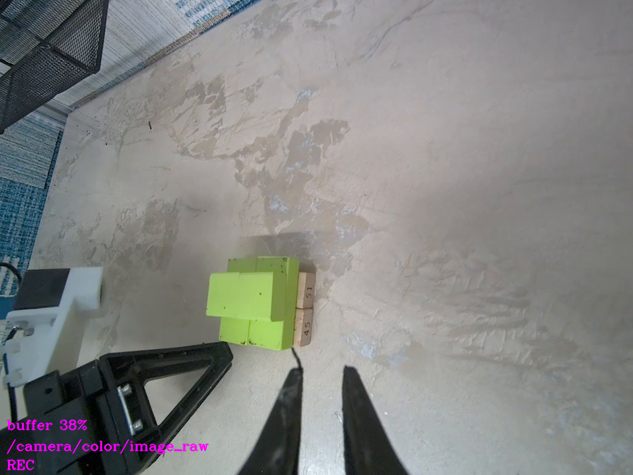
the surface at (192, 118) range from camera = 338mm
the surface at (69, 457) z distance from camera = 137mm
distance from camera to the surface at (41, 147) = 587mm
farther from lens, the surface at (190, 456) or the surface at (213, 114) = The surface at (213, 114)
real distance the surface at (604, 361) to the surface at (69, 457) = 267mm
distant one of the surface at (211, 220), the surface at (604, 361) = The surface at (211, 220)
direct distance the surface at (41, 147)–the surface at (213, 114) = 544mm
